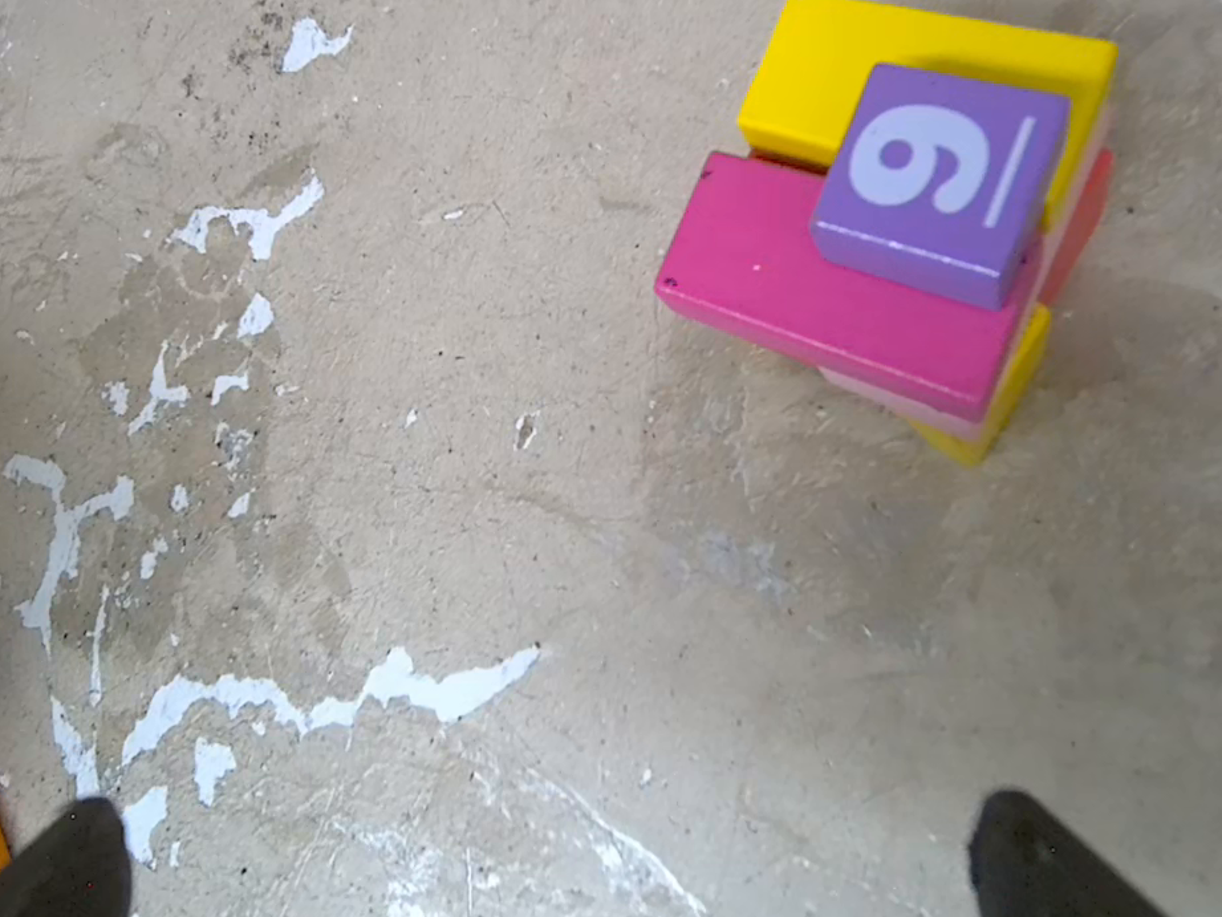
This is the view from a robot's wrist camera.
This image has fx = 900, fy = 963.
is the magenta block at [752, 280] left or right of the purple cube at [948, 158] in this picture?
left
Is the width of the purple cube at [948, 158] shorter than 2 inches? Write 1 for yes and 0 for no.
1
